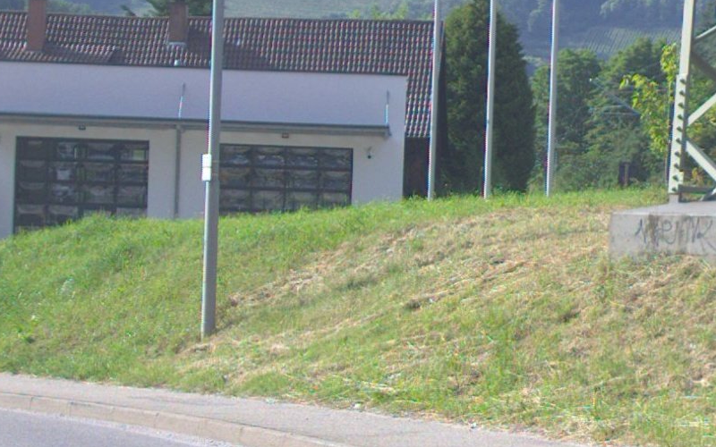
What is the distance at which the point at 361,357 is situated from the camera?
86.9 feet

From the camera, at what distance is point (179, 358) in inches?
1158

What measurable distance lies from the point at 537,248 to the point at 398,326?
168 centimetres

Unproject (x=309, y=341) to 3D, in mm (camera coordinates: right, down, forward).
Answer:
(-445, 1070, 28090)

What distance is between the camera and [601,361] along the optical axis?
23.5 meters

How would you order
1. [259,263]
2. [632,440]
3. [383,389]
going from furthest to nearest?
[259,263]
[383,389]
[632,440]

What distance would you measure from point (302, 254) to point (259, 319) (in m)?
2.24

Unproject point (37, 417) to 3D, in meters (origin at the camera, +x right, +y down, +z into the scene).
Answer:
(-2.53, 1.52, 24.25)

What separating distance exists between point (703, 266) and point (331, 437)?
4719 millimetres

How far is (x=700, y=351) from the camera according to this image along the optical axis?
74.1ft

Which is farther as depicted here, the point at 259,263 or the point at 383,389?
the point at 259,263

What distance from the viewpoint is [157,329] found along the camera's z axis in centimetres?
3131

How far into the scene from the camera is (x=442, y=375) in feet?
80.1

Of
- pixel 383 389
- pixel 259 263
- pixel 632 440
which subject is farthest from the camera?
pixel 259 263

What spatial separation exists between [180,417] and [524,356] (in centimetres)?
276

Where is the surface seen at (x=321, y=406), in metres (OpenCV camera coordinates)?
(-0.28, 1.41, 23.82)

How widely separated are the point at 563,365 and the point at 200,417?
115 inches

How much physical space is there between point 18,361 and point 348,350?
6.50 m

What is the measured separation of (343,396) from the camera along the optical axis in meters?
25.1

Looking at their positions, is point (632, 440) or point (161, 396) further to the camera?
point (161, 396)

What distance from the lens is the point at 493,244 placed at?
28788 mm

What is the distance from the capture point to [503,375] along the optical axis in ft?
79.2
